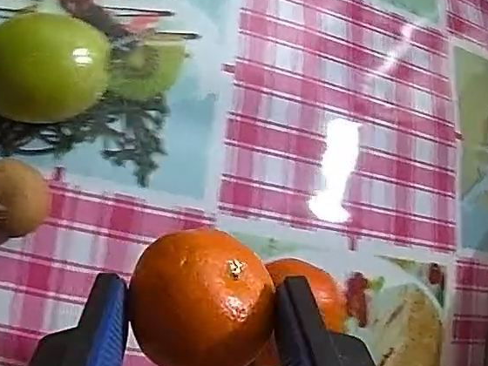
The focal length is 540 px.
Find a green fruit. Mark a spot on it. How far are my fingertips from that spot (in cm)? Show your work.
Where the fingertips would meet: pixel (194, 286), depth ≈ 13.1 cm
Green fruit: pixel (43, 66), depth ≈ 16.8 cm
Ahead = object depth - fingertip depth = 16.8 - 13.1 = 3.7 cm
Right of the fingertips ≈ -4.9 cm
Down from the fingertips ≈ -6.1 cm
Total distance = √(ahead² + right² + down²) = √(3.7² + (-4.9)² + (-6.1)²) = 8.7 cm
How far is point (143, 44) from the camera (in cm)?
21.6
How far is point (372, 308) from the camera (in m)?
0.21
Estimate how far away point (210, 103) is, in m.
0.22
